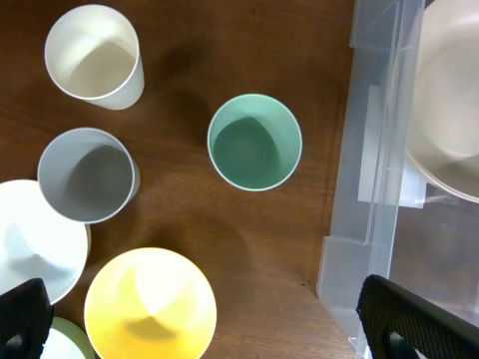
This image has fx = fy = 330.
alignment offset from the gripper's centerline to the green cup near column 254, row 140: right 4.8 cm, down 3.8 cm
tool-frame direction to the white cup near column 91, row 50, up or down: up
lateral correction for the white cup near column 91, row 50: left
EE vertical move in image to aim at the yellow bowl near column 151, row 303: down
